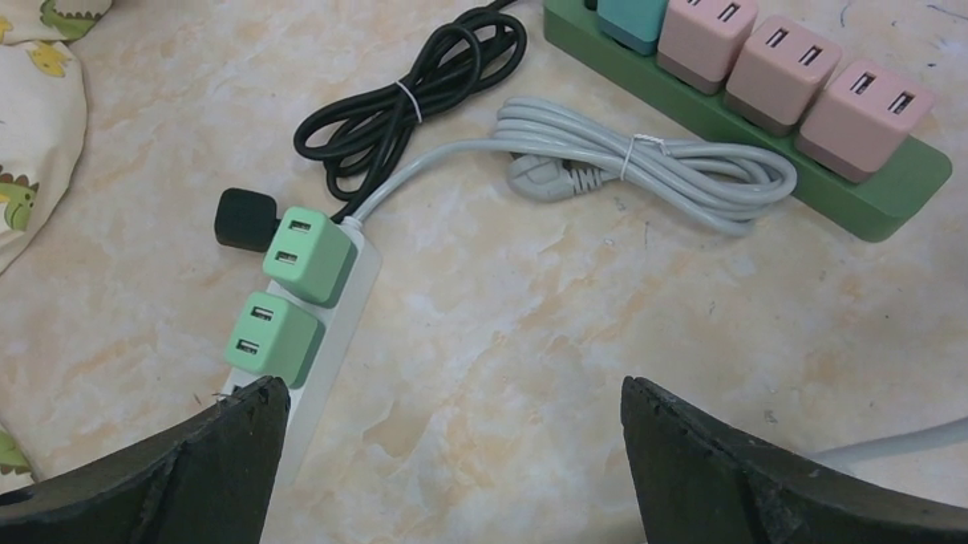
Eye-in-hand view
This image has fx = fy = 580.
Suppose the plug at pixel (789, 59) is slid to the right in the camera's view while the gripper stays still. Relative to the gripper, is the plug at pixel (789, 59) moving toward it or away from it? away from it
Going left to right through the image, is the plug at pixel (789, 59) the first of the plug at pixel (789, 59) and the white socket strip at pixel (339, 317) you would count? no
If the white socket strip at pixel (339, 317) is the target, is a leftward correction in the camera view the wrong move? no
